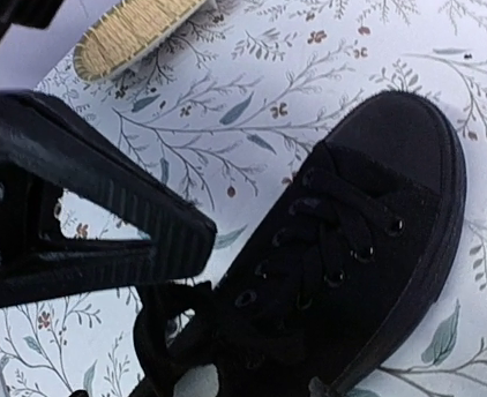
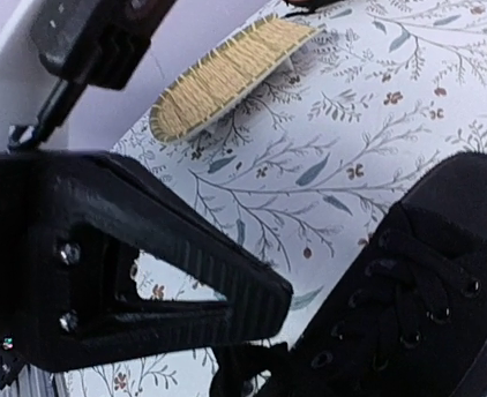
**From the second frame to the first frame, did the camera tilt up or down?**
down

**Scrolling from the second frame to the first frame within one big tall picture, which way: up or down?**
down

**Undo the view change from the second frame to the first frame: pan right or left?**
left

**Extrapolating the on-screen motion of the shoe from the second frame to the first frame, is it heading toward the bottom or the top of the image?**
the top

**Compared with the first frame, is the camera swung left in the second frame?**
yes

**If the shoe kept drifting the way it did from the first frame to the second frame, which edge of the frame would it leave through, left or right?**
right

